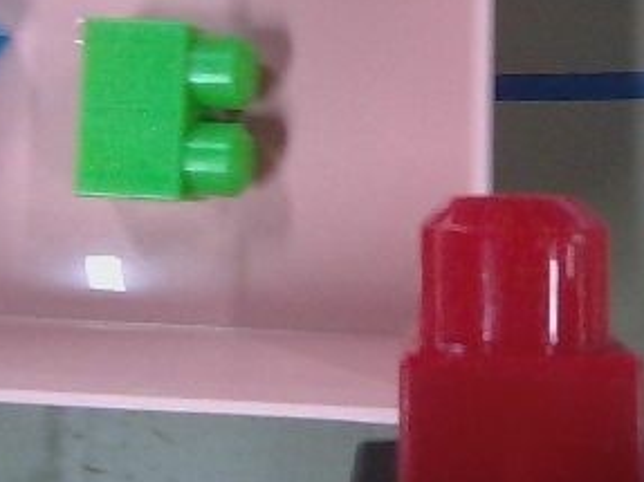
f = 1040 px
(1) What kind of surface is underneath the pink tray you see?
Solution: The pink tray is on a grayish surface.
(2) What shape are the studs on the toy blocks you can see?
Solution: The studs are rounded cylinders with tapered ends.
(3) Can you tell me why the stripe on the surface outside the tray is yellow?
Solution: The stripe outside the tray is actually dark blue, not yellow.
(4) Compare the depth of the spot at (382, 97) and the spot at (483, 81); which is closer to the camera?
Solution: the spot at (483, 81)
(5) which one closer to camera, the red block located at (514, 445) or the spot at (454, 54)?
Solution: the red block located at (514, 445)
